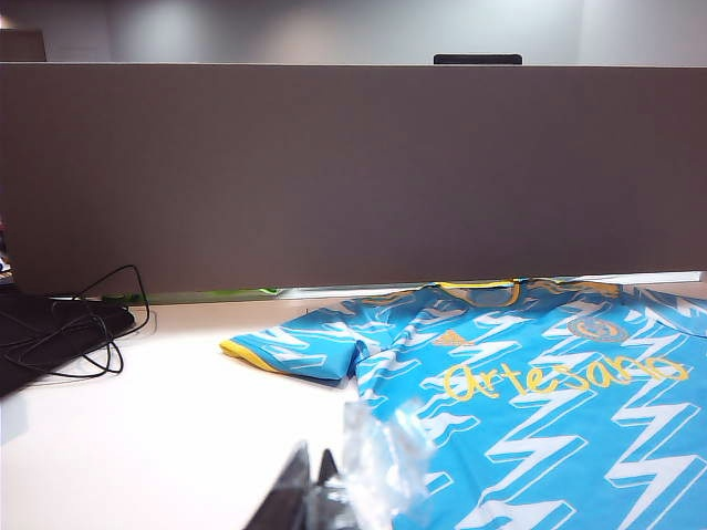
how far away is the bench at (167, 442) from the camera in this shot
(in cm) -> 44.5cm.
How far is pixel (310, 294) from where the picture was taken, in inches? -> 31.5in.
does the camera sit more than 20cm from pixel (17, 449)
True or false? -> True.
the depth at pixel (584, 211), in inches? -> 30.2in.
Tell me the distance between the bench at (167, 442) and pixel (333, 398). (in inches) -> 6.1in.
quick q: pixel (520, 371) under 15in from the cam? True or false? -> False.
